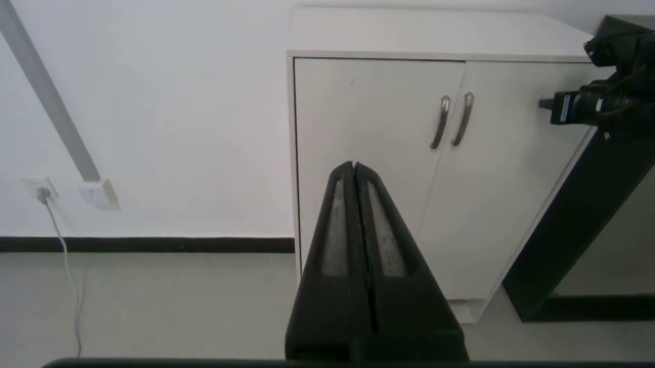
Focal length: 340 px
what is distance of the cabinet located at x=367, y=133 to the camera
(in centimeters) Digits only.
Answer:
53
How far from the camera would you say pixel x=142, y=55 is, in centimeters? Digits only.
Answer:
71
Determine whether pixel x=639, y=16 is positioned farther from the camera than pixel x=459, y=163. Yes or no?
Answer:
yes
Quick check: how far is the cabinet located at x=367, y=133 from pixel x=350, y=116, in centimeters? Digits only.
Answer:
4
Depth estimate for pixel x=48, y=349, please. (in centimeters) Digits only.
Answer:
89
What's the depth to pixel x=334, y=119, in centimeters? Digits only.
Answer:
51
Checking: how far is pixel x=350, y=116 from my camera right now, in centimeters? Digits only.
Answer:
51
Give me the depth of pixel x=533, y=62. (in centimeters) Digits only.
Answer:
47
